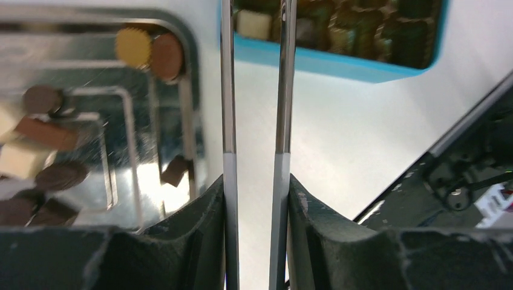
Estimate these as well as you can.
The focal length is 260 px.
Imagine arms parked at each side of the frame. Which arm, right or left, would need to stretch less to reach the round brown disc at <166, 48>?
left

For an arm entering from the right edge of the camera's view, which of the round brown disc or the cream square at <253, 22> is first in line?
the cream square

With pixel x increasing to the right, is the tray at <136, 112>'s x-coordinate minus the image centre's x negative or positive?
negative

